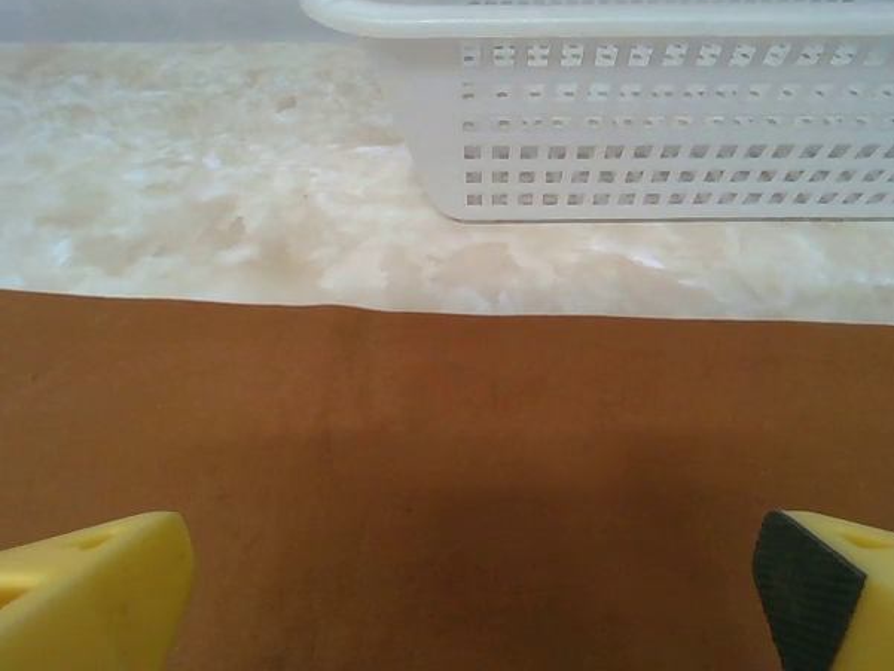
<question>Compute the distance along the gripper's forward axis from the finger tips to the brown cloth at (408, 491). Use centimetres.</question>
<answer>Around 6.9 cm</answer>
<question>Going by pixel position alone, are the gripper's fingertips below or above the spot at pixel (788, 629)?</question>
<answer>Above</answer>
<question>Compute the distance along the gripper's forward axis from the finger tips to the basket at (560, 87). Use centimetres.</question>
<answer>Around 14.5 cm</answer>
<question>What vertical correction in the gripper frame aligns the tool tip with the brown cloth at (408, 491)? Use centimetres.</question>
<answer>5.2 cm down</answer>
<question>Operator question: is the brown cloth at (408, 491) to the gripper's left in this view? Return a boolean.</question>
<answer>True</answer>
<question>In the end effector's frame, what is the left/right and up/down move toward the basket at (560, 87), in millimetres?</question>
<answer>29 mm to the right / 57 mm up</answer>
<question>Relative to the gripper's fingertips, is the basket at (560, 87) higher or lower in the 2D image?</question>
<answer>Higher</answer>
